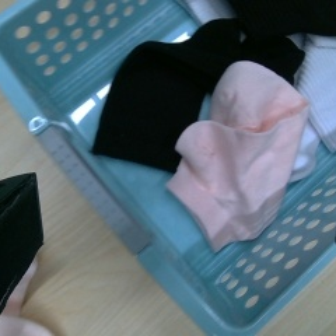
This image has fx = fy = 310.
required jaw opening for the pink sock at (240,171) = 81 millimeters
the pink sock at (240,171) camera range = 212 millimeters
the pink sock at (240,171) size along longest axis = 116 millimeters
